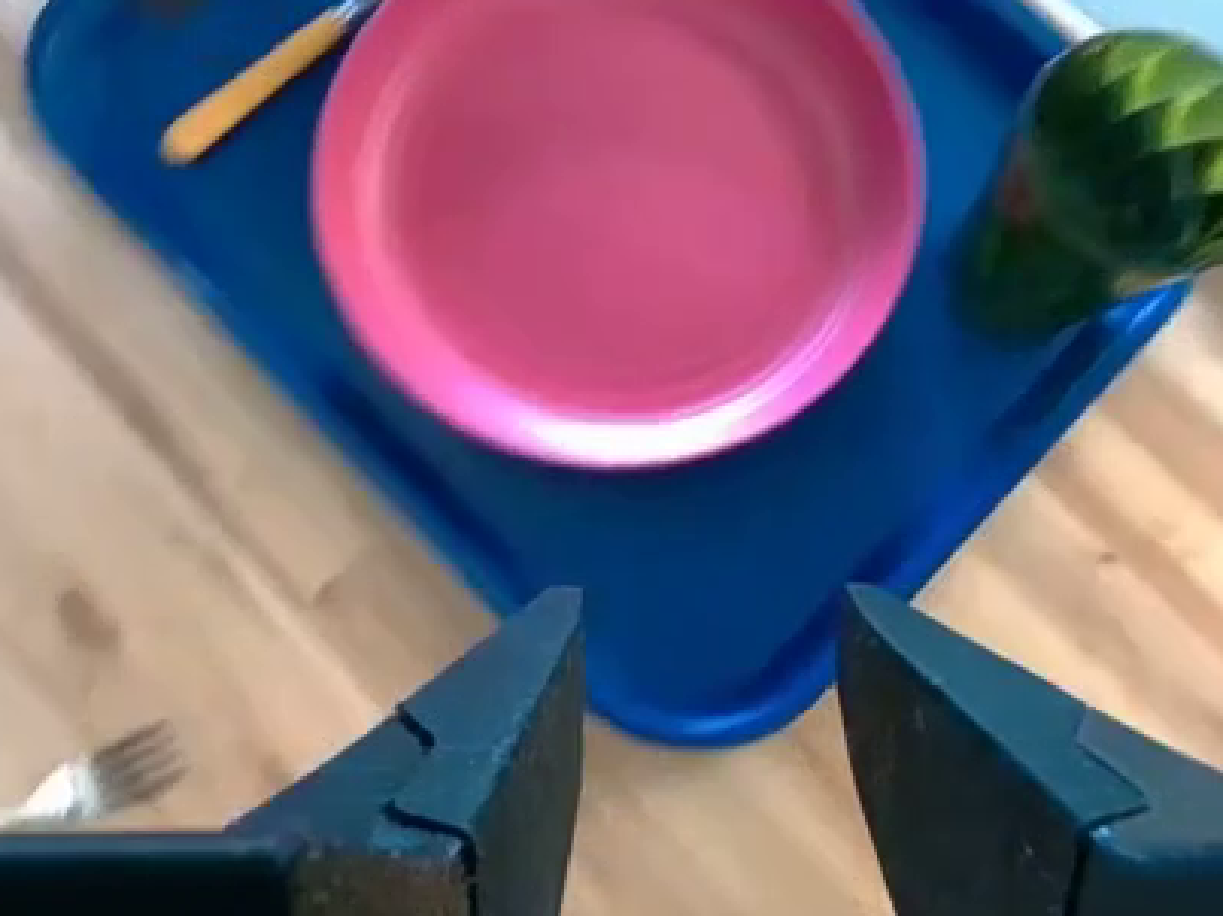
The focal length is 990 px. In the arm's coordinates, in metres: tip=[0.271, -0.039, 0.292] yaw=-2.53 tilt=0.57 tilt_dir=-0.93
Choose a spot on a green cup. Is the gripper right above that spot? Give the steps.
Green cup: at (1127, 198)
Going straight down, the gripper lands at: (670, 660)
Offset right in the picture: about 0.161 m
Offset up in the picture: about 0.158 m
Picture right, in the arm's axes = (cos(yaw), sin(yaw)) = (cos(-2.53), sin(-2.53)) = (-0.819, -0.574)
Picture up, in the arm's axes = (-sin(yaw), cos(yaw)) = (0.574, -0.819)
Move = offset right * picture right + offset up * picture up = 0.161 * (-0.819, -0.574) + 0.158 * (0.574, -0.819) = (-0.041, -0.222) m
Goal = tip + move = (0.271, -0.039) + (-0.041, -0.222) = (0.230, -0.261) m
Length of the move = sqrt((-0.041)^2 + (-0.222)^2) = 0.226 m
Lined up (within 0.02 m)? 0.226 >= 0.02, so no
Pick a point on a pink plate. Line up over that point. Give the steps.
Pink plate: at (620, 147)
Going straight down, the gripper lands at: (670, 660)
Offset right in the picture: about -0.021 m
Offset up in the picture: about 0.225 m
Picture right, in the arm's axes = (cos(yaw), sin(yaw)) = (cos(-2.53), sin(-2.53)) = (-0.819, -0.574)
Picture up, in the arm's axes = (-sin(yaw), cos(yaw)) = (0.574, -0.819)
Move = offset right * picture right + offset up * picture up = -0.021 * (-0.819, -0.574) + 0.225 * (0.574, -0.819) = (0.146, -0.172) m
Goal = tip + move = (0.271, -0.039) + (0.146, -0.172) = (0.417, -0.211) m
Length of the move = sqrt(0.146^2 + (-0.172)^2) = 0.226 m
Lined up before moving (within 0.02 m)? 0.226 >= 0.02, so no
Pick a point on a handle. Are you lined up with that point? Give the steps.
Handle: at (201, 125)
Going straight down, the gripper lands at: (670, 660)
Offset right in the picture: about -0.209 m
Offset up in the picture: about 0.233 m
Picture right, in the arm's axes = (cos(yaw), sin(yaw)) = (cos(-2.53), sin(-2.53)) = (-0.819, -0.574)
Picture up, in the arm's axes = (-sin(yaw), cos(yaw)) = (0.574, -0.819)
Move = offset right * picture right + offset up * picture up = -0.209 * (-0.819, -0.574) + 0.233 * (0.574, -0.819) = (0.305, -0.071) m
Goal = tip + move = (0.271, -0.039) + (0.305, -0.071) = (0.576, -0.110) m
Length of the move = sqrt(0.305^2 + (-0.071)^2) = 0.313 m
Lined up (within 0.02 m)? 0.313 >= 0.02, so no
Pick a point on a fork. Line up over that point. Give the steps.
Fork: at (113, 777)
Going straight down, the gripper lands at: (670, 660)
Offset right in the picture: about -0.224 m
Offset up in the picture: about -0.048 m
Picture right, in the arm's axes = (cos(yaw), sin(yaw)) = (cos(-2.53), sin(-2.53)) = (-0.819, -0.574)
Picture up, in the arm's axes = (-sin(yaw), cos(yaw)) = (0.574, -0.819)
Move = offset right * picture right + offset up * picture up = -0.224 * (-0.819, -0.574) + (-0.048) * (0.574, -0.819) = (0.156, 0.168) m
Goal = tip + move = (0.271, -0.039) + (0.156, 0.168) = (0.427, 0.129) m
Length of the move = sqrt(0.156^2 + 0.168^2) = 0.229 m
Lined up before moving (within 0.02 m)? 0.229 >= 0.02, so no
